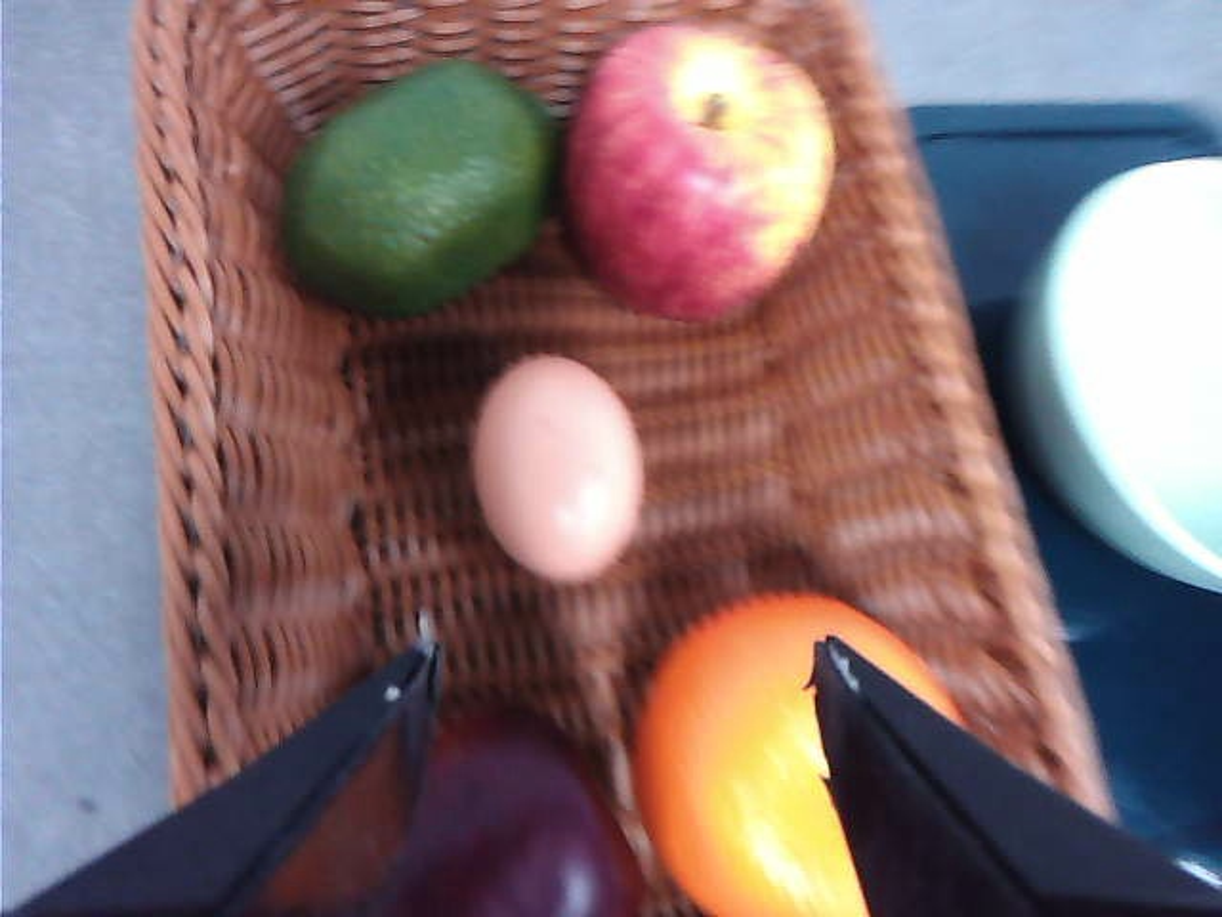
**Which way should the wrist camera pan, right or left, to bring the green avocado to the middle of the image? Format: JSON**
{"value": "left"}

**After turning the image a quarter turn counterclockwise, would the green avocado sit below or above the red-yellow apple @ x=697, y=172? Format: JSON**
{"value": "below"}

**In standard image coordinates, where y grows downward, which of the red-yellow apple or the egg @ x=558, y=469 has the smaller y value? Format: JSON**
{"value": "the red-yellow apple"}

